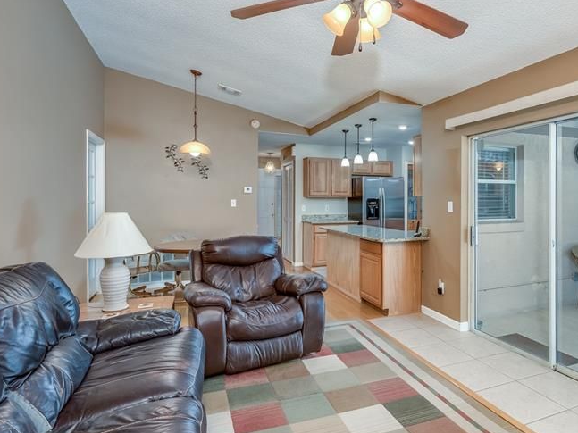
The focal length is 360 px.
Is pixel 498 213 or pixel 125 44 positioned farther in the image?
pixel 125 44

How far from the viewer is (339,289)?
207 inches

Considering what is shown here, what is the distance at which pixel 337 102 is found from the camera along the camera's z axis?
466cm

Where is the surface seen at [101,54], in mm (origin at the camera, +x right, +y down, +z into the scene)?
(-2245, -1982, 4725)

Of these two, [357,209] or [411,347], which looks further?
[357,209]

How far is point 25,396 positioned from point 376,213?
5743 mm

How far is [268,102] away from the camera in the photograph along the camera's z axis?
530cm

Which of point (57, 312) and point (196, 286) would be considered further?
point (196, 286)

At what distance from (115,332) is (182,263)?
2.53 meters

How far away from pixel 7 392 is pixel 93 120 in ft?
12.6

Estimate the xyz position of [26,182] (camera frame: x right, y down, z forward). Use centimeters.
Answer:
(-173, -23, 267)

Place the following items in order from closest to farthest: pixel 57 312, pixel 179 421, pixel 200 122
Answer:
1. pixel 179 421
2. pixel 57 312
3. pixel 200 122

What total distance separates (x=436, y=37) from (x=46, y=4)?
2976 mm

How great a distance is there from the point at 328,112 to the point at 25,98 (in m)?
3.58

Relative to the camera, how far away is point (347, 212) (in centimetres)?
775

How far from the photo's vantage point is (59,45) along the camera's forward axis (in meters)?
3.30

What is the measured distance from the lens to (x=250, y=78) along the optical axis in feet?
14.5

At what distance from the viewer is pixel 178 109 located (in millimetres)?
5637

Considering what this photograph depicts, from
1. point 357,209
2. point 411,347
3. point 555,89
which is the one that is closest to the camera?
point 555,89

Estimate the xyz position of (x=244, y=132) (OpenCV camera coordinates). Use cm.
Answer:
(-68, -137, 600)

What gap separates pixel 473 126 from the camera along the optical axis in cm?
333

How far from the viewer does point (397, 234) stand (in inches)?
171

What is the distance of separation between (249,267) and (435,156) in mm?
2347
